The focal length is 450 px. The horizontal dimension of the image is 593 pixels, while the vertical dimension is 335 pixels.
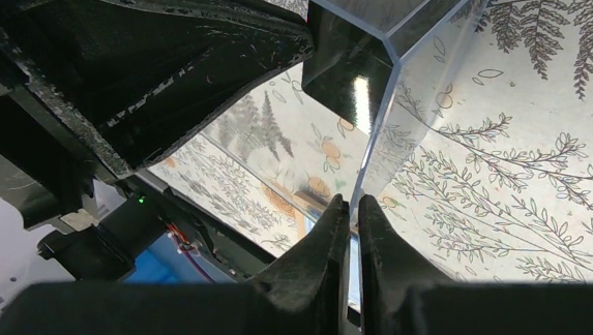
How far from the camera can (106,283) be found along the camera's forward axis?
0.04 m

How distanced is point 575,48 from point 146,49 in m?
0.13

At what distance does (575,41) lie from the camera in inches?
4.71

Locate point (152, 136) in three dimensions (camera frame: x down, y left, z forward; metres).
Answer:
(-0.010, 0.047, 0.155)

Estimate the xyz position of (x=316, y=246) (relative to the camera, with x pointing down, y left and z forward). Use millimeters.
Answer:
(17, -5, 99)

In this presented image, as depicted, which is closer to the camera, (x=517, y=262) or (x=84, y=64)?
(x=84, y=64)

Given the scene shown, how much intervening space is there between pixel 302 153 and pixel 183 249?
0.44m

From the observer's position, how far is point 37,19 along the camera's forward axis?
0.12 metres

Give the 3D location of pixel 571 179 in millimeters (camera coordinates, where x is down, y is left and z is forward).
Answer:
(5, -101, 152)

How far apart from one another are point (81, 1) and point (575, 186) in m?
0.17

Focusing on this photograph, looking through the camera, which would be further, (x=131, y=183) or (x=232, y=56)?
(x=131, y=183)

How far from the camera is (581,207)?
0.516 ft

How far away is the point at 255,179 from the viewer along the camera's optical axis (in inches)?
13.68

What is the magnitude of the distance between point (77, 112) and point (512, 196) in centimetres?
16.0

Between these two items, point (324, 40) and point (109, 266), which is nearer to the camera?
point (324, 40)

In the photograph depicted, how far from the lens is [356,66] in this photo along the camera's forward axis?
156 millimetres

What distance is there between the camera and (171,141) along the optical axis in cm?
15.7

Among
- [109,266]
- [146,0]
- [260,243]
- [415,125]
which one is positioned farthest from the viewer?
[109,266]

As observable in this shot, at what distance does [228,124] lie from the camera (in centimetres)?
31.8

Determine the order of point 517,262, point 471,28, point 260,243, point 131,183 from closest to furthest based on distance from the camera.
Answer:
point 471,28, point 517,262, point 260,243, point 131,183

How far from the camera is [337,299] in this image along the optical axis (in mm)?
89

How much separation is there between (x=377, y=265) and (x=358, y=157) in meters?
0.15

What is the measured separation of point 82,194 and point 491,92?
0.14 metres
